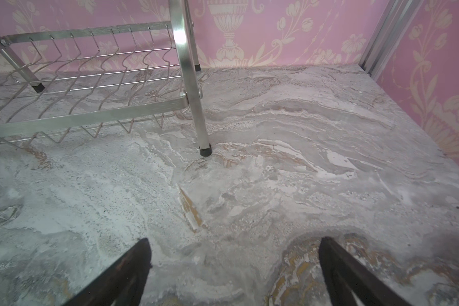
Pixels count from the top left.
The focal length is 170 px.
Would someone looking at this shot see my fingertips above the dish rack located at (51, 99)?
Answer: No.
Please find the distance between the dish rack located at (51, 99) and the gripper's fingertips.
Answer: 43.2 cm.
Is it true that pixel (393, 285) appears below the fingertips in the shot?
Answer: Yes.
